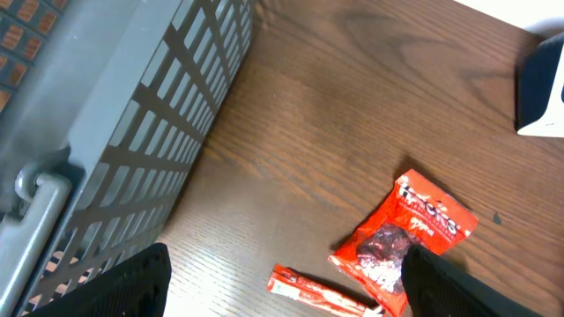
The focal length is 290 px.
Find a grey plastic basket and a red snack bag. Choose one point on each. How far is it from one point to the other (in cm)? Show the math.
Grey plastic basket: pixel (139, 57), depth ≈ 12.1 cm
Red snack bag: pixel (419, 217), depth ≈ 34.8 cm
Difference across the image ≈ 25.4 cm
Depth difference = 34.8 − 12.1 = 22.7 cm
Distance = √(difference across the image² + depth difference²) = √(25.4² + 22.7²) = 34.1 cm
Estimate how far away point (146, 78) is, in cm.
15.1
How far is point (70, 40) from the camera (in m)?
0.374
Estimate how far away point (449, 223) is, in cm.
35.1
